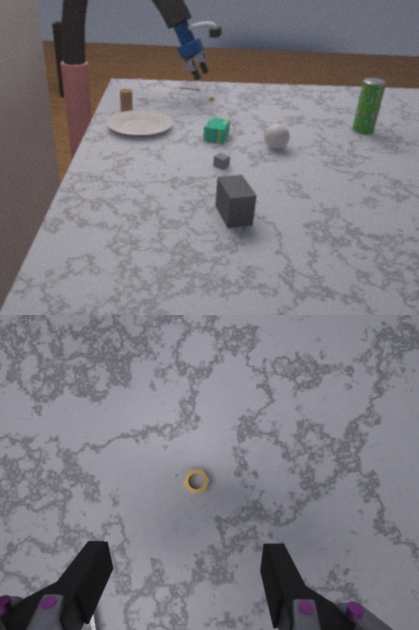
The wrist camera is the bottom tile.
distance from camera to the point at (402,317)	0.186 m
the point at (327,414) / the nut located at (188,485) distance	0.112 m
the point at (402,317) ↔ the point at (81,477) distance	0.261 m
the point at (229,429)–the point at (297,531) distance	0.088 m
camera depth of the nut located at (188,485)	0.173 m
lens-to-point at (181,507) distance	0.181 m
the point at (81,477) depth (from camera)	0.181 m
